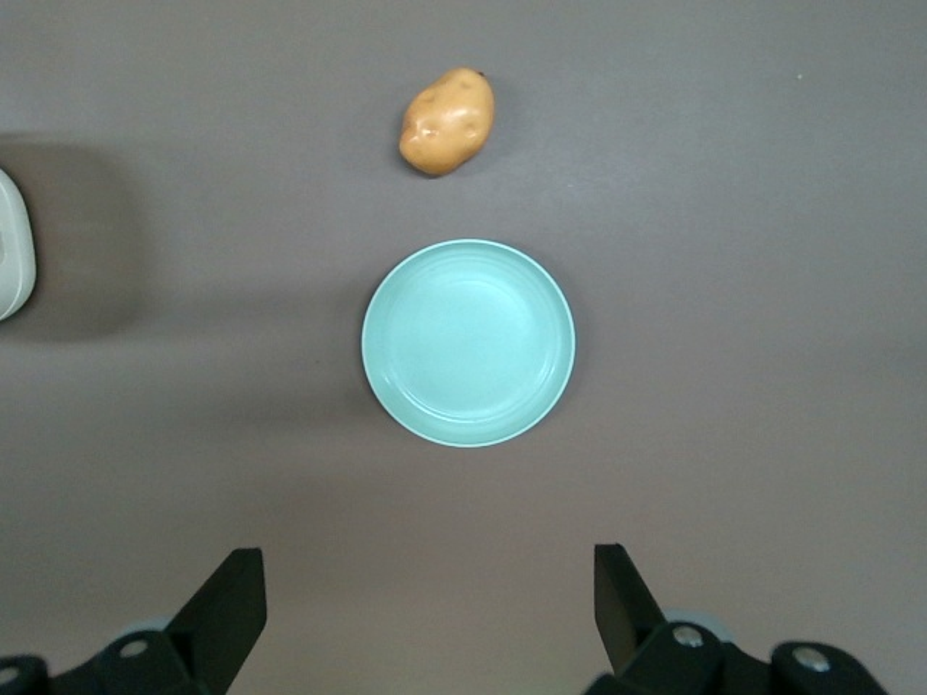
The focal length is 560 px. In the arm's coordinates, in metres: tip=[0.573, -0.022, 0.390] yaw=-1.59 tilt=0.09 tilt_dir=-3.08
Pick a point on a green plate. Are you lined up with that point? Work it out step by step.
Green plate: at (468, 340)
Going straight down, the gripper lands at: (457, 318)
Error right in the image: about 0.009 m
Error up in the image: about -0.022 m
Image right, in the arm's axes = (cos(yaw), sin(yaw)) = (cos(-1.59), sin(-1.59)) = (-0.019, -1.000)
Image up, in the arm's axes = (-sin(yaw), cos(yaw)) = (1.000, -0.019)
Move = error right * image right + error up * image up = 0.009 * (-0.019, -1.000) + (-0.022) * (1.000, -0.019) = (-0.022, -0.009) m
New position = tip + move = (0.573, -0.022) + (-0.022, -0.009) = (0.551, -0.031) m
Distance to move = sqrt((-0.022)^2 + (-0.009)^2) = 0.024 m
Lined up (within 0.02 m)? 0.024 >= 0.02, so no
